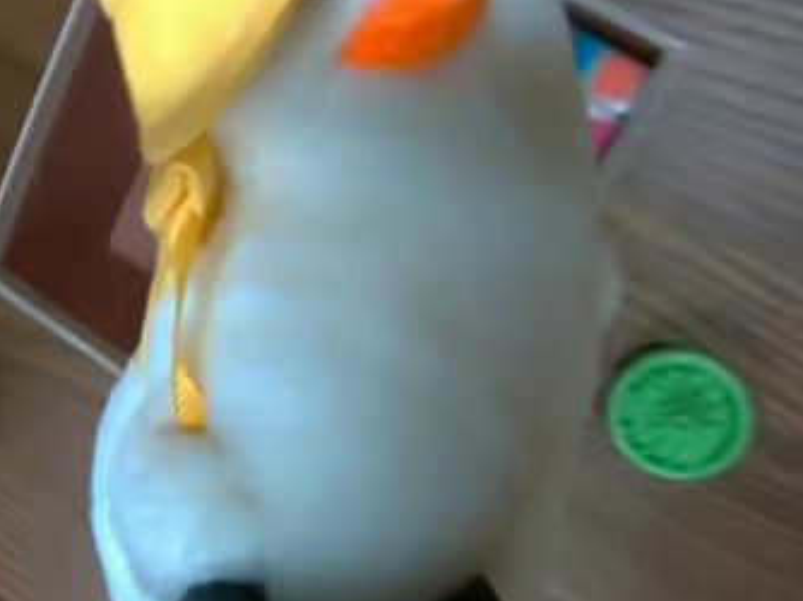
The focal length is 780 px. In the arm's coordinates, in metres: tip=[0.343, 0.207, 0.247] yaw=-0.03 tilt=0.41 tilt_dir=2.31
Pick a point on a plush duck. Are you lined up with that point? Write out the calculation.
Plush duck: pixel (337, 441)
Where the gripper would land: (332, 555)
Error right in the picture: about 0.003 m
Error up in the picture: about 0.019 m
Picture right, in the arm's axes = (cos(yaw), sin(yaw)) = (cos(-0.03), sin(-0.03)) = (1.000, -0.030)
Picture up, in the arm's axes = (-sin(yaw), cos(yaw)) = (0.030, 1.000)
Move = error right * picture right + error up * picture up = 0.003 * (1.000, -0.030) + 0.019 * (0.030, 1.000) = (0.004, 0.019) m
New position = tip + move = (0.343, 0.207) + (0.004, 0.019) = (0.347, 0.226) m
Distance to move = sqrt(0.004^2 + 0.019^2) = 0.019 m
Lined up (within 0.02 m)? 0.019 < 0.02, so yes
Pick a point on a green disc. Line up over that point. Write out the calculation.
Green disc: pixel (681, 405)
Where the gripper would land: (332, 555)
Error right in the picture: about 0.069 m
Error up in the picture: about -0.045 m (measured in the arm's xy plane; from this camera angle, the point appears above the landing spot)
Picture right, in the arm's axes = (cos(yaw), sin(yaw)) = (cos(-0.03), sin(-0.03)) = (1.000, -0.030)
Picture up, in the arm's axes = (-sin(yaw), cos(yaw)) = (0.030, 1.000)
Move = error right * picture right + error up * picture up = 0.069 * (1.000, -0.030) + (-0.045) * (0.030, 1.000) = (0.068, -0.047) m
New position = tip + move = (0.343, 0.207) + (0.068, -0.047) = (0.411, 0.160) m
Distance to move = sqrt(0.068^2 + (-0.047)^2) = 0.083 m
Already lined up (within 0.02 m)? 0.083 >= 0.02, so no
